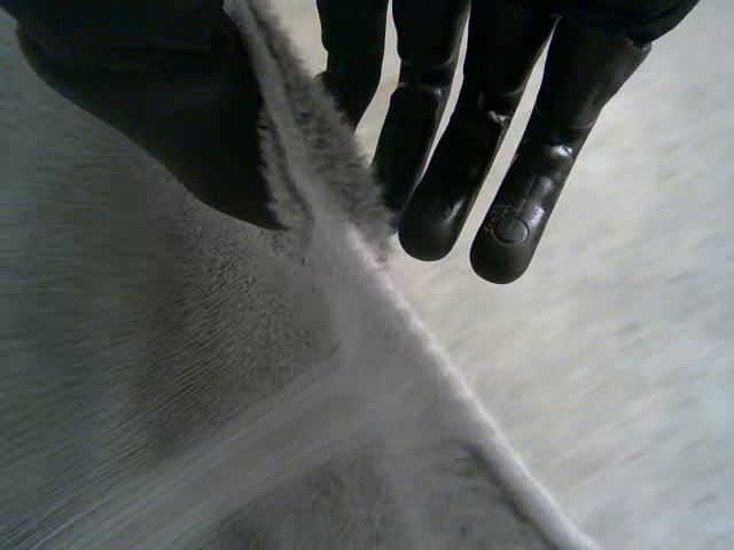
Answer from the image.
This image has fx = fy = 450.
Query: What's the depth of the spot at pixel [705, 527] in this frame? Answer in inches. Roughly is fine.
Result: In this image, the depth of the spot at pixel [705, 527] is roughly 24 inches.
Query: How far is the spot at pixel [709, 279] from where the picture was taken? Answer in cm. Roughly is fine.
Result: In this image, the depth of the spot at pixel [709, 279] is roughly 70 centimeters.
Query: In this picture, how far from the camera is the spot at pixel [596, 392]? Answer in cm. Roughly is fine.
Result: The distance between the lens and the spot at pixel [596, 392] is 64 centimeters.
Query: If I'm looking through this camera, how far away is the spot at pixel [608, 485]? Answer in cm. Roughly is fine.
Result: The spot at pixel [608, 485] is at a depth of 61 centimeters.
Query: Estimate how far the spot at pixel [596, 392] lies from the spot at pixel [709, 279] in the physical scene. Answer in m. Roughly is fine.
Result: The vector from the spot at pixel [709, 279] to the spot at pixel [596, 392] has a length of 0.27 meters.
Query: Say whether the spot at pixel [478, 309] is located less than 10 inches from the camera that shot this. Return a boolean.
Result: False
